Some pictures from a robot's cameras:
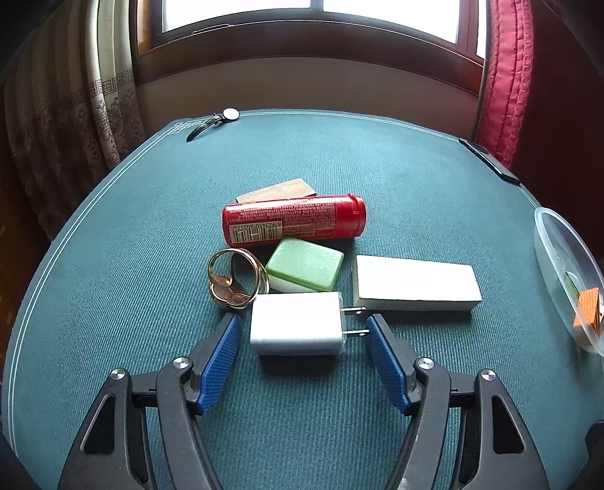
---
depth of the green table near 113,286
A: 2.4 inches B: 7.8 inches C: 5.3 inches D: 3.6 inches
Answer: C
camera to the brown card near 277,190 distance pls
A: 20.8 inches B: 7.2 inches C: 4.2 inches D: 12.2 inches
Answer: B
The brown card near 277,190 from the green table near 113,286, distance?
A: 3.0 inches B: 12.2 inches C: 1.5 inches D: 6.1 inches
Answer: D
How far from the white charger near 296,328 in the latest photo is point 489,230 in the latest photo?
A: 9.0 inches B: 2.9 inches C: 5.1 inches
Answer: A
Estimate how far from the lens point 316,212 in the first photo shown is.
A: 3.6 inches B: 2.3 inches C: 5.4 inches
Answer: C
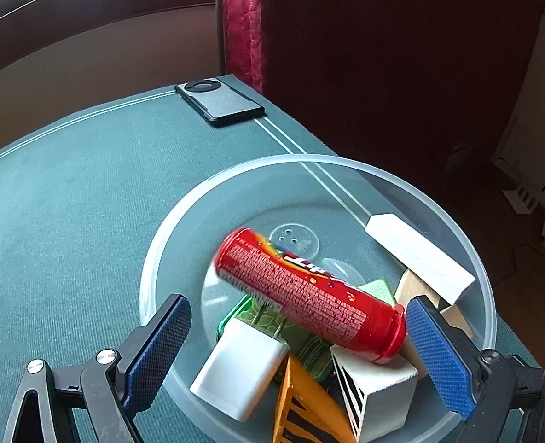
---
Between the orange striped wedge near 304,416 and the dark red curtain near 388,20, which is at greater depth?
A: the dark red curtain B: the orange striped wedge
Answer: A
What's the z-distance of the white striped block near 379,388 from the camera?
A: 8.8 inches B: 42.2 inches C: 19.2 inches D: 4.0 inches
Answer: D
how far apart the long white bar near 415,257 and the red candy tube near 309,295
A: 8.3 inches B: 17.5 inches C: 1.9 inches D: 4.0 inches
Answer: D
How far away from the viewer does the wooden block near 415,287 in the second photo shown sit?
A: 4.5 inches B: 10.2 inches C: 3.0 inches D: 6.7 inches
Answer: D
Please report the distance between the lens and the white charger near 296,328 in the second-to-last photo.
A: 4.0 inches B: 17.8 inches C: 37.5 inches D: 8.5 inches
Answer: A
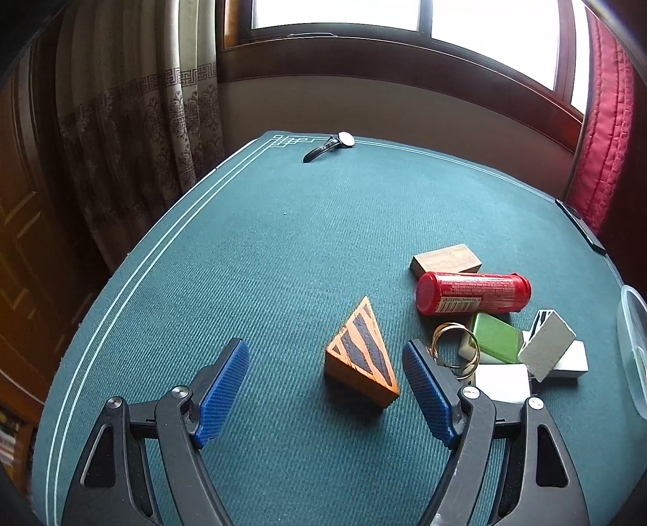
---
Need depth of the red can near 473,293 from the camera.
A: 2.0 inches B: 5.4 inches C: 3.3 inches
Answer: B
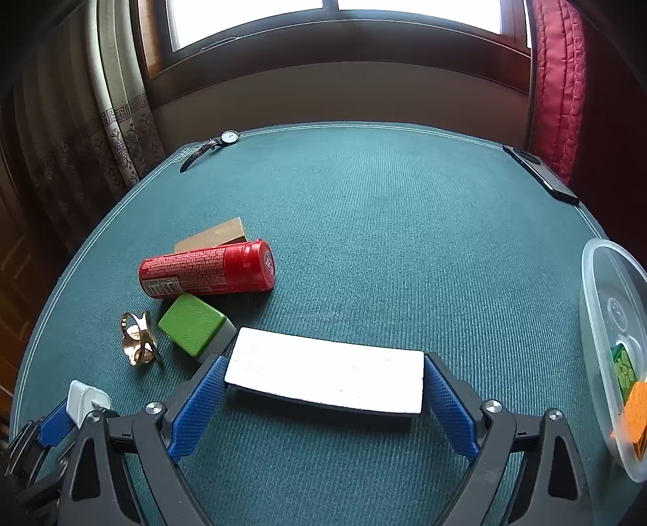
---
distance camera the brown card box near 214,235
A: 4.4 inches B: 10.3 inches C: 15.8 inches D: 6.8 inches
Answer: D
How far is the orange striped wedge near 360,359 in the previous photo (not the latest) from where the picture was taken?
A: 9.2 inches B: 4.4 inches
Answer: B
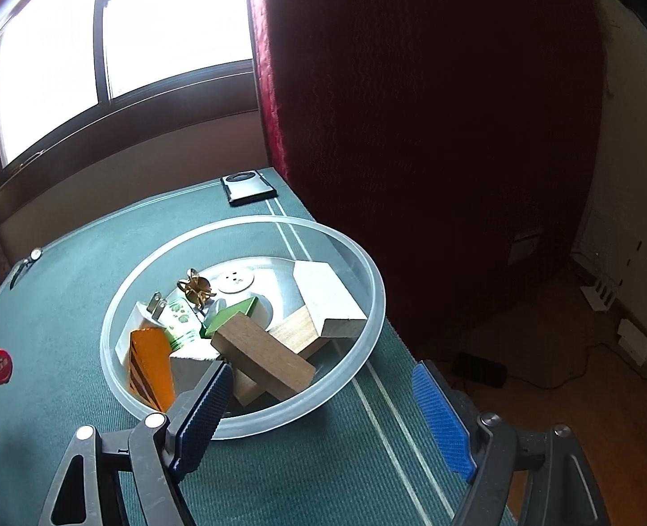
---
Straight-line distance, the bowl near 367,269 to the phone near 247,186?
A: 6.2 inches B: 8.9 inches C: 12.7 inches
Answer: C
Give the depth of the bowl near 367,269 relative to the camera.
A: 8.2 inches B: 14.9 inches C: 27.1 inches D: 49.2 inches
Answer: A
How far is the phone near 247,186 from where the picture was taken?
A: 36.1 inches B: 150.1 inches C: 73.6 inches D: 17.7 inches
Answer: D
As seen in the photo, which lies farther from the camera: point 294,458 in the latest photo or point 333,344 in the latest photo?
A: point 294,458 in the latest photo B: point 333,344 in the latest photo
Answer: B
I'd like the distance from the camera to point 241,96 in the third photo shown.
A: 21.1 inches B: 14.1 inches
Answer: A
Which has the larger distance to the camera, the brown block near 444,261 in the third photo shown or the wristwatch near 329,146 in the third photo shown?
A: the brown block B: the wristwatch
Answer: B
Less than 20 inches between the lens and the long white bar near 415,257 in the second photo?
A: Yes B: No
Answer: A
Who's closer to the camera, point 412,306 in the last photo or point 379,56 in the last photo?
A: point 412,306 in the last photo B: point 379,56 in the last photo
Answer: B
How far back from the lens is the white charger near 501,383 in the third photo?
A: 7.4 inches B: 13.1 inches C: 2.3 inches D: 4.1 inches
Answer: D
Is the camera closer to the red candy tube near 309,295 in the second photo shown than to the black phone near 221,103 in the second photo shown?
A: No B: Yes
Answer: B
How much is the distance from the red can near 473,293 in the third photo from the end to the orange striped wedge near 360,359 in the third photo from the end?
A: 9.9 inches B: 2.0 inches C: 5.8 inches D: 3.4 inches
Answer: D
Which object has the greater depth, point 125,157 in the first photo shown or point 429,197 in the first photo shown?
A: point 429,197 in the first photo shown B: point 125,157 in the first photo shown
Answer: B
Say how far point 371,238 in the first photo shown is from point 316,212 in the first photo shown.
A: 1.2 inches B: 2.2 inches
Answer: B
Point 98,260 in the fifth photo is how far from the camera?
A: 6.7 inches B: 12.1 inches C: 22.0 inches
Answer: B
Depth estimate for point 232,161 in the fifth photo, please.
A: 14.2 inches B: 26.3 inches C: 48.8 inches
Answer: B
